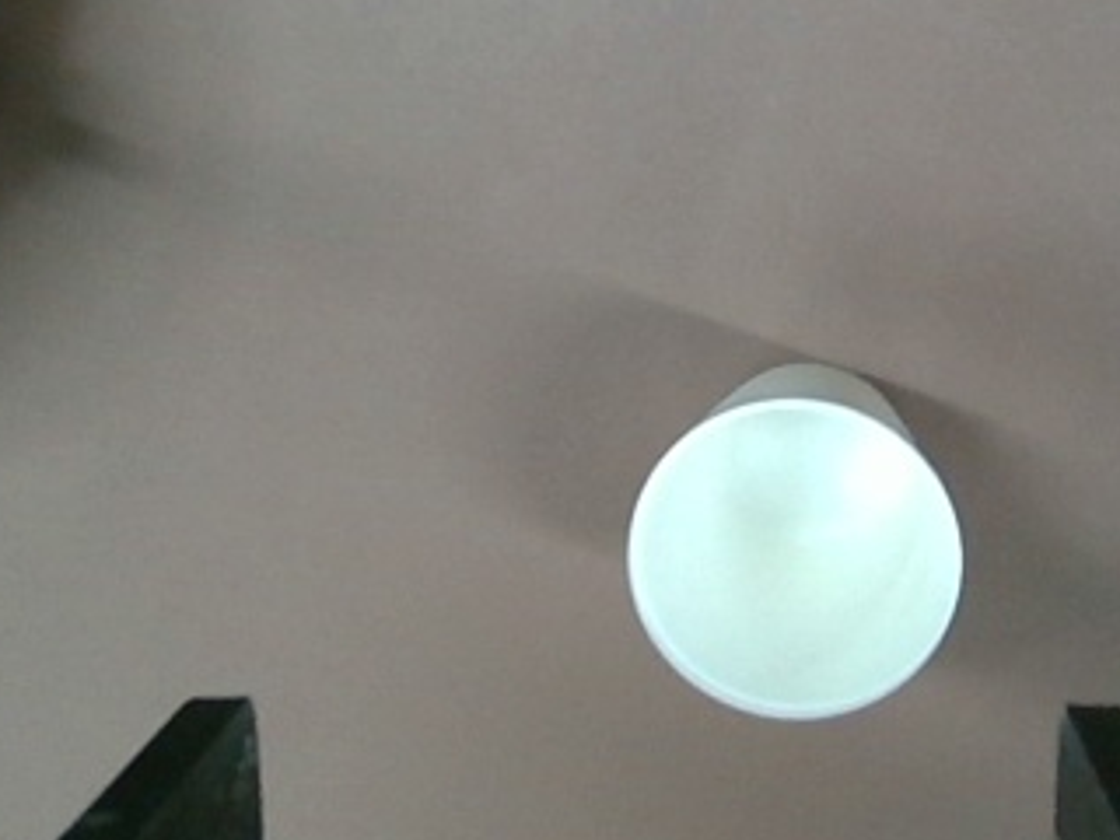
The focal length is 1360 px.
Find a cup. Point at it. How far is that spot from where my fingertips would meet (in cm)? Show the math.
Where the fingertips would meet: pixel (657, 776), depth ≈ 16.4 cm
Cup: pixel (827, 579), depth ≈ 32.5 cm
Forward = object depth − fingertip depth = 32.5 − 16.4 = 16.1 cm
Right of the fingertips ≈ 3.1 cm
Down from the fingertips ≈ 1.3 cm
Straight-line distance = √(forward² + right² + down²) = √(16.1² + 3.1² + 1.3²) = 16.4 cm
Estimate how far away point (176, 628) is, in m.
0.42
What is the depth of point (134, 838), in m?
0.12
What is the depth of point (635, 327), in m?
0.39
